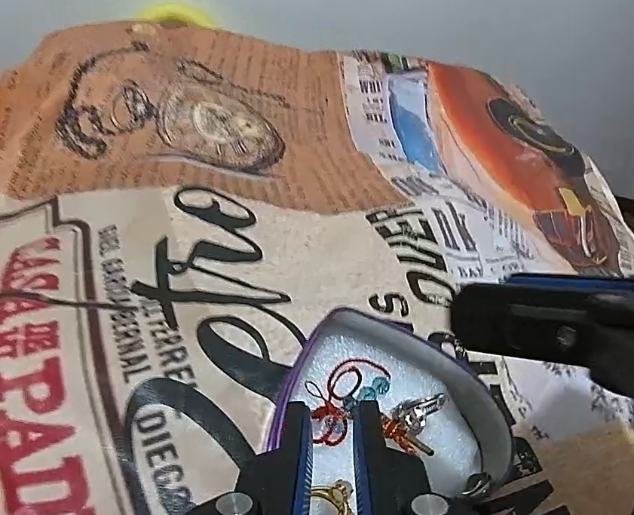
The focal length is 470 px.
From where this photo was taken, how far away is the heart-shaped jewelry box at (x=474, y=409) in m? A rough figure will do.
~0.19 m
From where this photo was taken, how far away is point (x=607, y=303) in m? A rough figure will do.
~0.08 m
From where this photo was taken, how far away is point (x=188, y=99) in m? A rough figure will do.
~0.43 m
